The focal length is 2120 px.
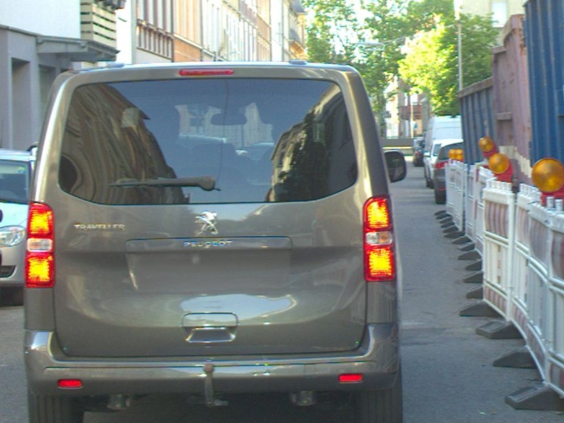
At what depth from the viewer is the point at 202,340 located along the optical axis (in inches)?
386

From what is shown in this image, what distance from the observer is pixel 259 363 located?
975 cm

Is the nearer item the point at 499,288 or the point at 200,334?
the point at 200,334

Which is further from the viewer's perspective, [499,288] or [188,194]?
[499,288]

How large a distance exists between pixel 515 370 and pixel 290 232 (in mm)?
4532

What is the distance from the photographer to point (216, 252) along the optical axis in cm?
974

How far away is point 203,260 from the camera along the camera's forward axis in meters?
9.77

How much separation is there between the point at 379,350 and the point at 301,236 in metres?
0.64

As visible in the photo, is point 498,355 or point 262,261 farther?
point 498,355

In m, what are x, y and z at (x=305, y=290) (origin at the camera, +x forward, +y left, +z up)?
(9.78, -0.11, -0.36)

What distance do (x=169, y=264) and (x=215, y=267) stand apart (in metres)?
0.21

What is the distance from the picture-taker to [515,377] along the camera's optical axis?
13.5 meters

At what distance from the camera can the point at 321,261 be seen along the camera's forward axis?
978 centimetres

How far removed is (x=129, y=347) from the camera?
32.1ft

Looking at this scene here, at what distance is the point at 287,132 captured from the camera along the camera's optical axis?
9.79m

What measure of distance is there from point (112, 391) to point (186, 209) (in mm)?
894

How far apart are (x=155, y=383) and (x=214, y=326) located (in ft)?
1.23

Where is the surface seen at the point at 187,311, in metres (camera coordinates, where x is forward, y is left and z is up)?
(9.76, 0.43, -0.46)

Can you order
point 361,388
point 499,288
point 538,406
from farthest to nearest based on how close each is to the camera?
point 499,288
point 538,406
point 361,388

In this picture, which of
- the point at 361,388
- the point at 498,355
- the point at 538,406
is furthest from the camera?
the point at 498,355

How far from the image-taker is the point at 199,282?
9602 millimetres

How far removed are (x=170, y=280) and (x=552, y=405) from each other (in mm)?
2921

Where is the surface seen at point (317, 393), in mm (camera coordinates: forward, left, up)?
(9741, -161, -826)
